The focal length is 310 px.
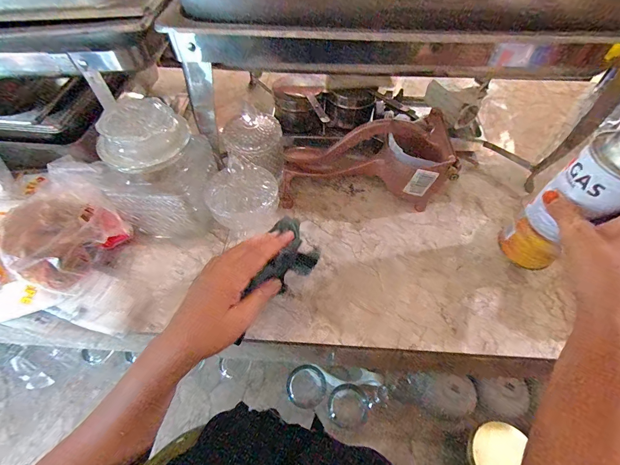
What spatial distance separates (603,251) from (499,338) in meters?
0.153

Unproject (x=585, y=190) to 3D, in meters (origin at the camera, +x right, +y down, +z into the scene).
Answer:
(0.251, -0.038, 0.286)

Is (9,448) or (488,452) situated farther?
(9,448)

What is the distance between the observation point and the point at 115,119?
34.1cm

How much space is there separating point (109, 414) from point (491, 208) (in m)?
0.546

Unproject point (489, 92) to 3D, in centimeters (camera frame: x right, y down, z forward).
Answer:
(37.3, -29.2, 65.6)

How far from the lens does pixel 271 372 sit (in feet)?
2.018

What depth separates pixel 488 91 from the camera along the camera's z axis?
0.657 metres

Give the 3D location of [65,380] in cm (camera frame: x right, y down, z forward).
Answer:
(-47.8, 29.0, 61.5)

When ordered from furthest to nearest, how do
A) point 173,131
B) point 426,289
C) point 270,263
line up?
point 426,289
point 173,131
point 270,263

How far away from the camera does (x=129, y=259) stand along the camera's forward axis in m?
0.415

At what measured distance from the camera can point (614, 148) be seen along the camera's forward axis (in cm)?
27.2

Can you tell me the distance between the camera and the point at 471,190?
50.6 centimetres

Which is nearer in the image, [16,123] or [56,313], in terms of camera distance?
[56,313]

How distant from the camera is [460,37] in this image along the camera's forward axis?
341 mm

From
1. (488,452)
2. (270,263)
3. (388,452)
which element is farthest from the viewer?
(388,452)

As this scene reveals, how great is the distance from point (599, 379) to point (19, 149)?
71.1cm

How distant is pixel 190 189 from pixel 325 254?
0.627 feet

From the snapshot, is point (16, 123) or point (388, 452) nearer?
point (16, 123)

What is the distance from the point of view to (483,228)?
463 millimetres

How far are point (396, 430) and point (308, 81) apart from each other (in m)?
0.637

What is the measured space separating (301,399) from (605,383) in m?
0.417

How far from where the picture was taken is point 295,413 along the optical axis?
21.26 inches
